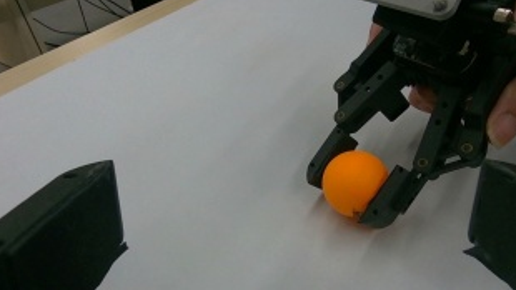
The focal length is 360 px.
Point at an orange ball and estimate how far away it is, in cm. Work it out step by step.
Location: (355, 175)
Endpoints: (333, 206), (370, 153)
Size in pixels = sqrt((370 - 333)**2 + (206 - 153)**2) = 65 px
True size ~ 3.9 cm
Depth = focal length * true size / size in pixels = 360 * 3.9 / 65 = 21.6 cm
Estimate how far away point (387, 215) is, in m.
0.201
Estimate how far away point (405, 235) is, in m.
0.227
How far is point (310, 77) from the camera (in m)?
0.374
